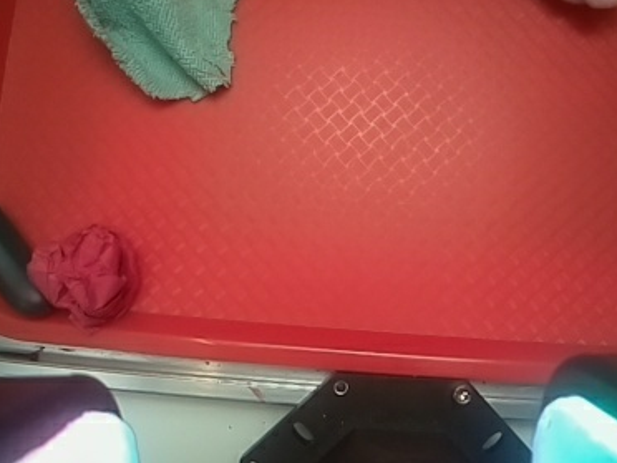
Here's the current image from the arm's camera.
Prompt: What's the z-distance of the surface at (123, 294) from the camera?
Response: Its depth is about 27.2 cm.

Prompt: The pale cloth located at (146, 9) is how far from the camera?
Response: Somewhere near 27.3 cm.

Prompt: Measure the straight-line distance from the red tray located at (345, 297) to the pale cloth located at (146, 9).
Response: Around 18.0 cm, point to point.

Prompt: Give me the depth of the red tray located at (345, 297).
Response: About 28.7 cm from the camera.

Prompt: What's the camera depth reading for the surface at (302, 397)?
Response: 28.6 cm or so.

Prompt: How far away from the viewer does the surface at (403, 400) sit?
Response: The surface at (403, 400) sits about 26.4 cm away.

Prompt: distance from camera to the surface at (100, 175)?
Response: 29.4 cm or so.

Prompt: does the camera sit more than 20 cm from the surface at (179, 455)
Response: yes

